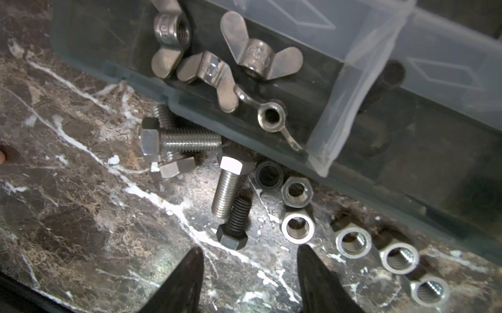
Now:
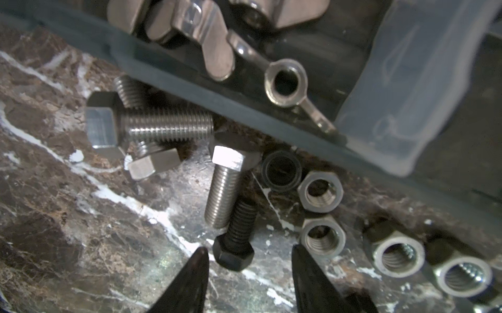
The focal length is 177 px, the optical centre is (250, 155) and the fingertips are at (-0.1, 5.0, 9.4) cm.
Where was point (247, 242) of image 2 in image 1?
[243, 230]
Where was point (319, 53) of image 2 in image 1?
[297, 95]
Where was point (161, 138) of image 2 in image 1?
[185, 150]
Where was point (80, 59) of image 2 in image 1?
[125, 89]
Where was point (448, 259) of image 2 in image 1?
[388, 244]
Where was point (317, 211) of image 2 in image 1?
[294, 206]
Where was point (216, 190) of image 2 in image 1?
[221, 188]
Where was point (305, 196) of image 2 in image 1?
[286, 195]
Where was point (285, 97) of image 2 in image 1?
[271, 125]
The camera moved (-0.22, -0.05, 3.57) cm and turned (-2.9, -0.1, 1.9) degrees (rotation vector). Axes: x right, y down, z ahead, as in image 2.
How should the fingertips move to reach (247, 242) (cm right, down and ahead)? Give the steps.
In image 1: (243, 230)
Lens distortion: small
Corrected for the turn = (243, 230) rotated by (2.9, 0.1, -1.9) degrees = (246, 220)
Shift in y = 220 - 242 = -22 px
Pixels from centre = 220 - 155 = 65 px
Depth = (focal length · move down - pixels from centre · move ahead) / shift = (177 · (-0.05) - 65 · 3.57) / (-22) = (-8.85 - 232.05) / (-22) = -240.9 / (-22) = 11.0 cm
Right of the camera ≈ -0.2 cm
Down from the camera ≈ 5.1 cm
Offset = (right, down, depth) - fingertips = (-0.2, 5.1, 11.0) - (-0.1, 5.0, 9.4) = (-0.1, 0.1, 1.6) cm
Between the fingers? maybe
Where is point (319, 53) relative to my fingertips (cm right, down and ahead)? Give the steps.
In image 1: (297, 95)
Lens distortion: small
Corrected for the turn = (297, 95) rotated by (2.9, 0.1, -1.9) degrees = (296, 83)
Shift in y = 83 - 53 = 30 px
Pixels from centre = 83 - 155 = -72 px
Depth = (focal length · move down - pixels from centre · move ahead) / shift = (177 · (-0.05) - (-72) · 3.57) / 30 = (-8.85 - (-257.04)) / 30 = 248.19 / 30 = 8.3 cm
Right of the camera ≈ 3.2 cm
Down from the camera ≈ -4.5 cm
Offset = (right, down, depth) - fingertips = (3.2, -4.5, 8.3) - (-0.1, 5.0, 9.4) = (3.3, -9.5, -1.1) cm
Between the fingers? no
